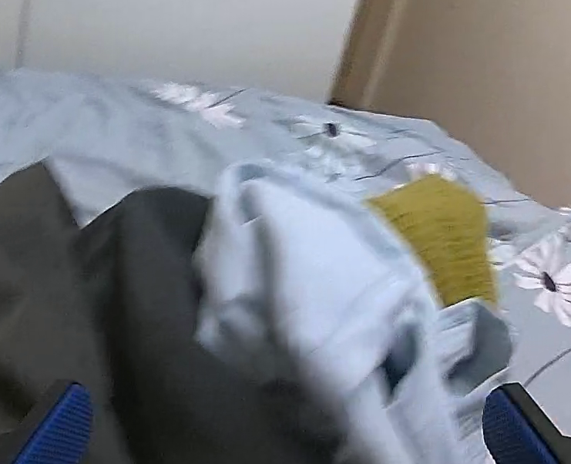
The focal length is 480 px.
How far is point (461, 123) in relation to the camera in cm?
237.6

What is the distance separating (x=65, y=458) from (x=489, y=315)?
0.267 meters

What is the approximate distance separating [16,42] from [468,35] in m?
2.174

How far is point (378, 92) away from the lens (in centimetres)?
291.4

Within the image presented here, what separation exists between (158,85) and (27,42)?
51.3 cm

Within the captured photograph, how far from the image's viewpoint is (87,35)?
1.190 meters

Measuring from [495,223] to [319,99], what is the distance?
0.989 m

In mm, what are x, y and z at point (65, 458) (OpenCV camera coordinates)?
(-51, 52, 92)

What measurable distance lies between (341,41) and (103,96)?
0.909m

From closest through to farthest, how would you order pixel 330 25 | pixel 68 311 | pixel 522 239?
1. pixel 68 311
2. pixel 522 239
3. pixel 330 25

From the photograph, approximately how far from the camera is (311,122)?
927mm

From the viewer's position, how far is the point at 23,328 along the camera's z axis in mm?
218

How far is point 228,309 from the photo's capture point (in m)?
0.220

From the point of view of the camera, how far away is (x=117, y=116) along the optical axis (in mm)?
806

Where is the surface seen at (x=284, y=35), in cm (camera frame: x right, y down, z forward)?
(-0.2, -62.0, 141.9)

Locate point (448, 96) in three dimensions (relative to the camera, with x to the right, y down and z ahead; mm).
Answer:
(898, -744, 2440)

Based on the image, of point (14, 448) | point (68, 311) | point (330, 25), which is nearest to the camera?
point (14, 448)

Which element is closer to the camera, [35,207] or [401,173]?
[35,207]

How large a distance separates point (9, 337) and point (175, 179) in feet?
1.544

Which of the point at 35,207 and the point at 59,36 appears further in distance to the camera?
the point at 59,36

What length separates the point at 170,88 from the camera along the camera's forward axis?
0.992 meters

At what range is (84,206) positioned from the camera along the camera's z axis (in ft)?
1.816

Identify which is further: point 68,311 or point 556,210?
point 556,210
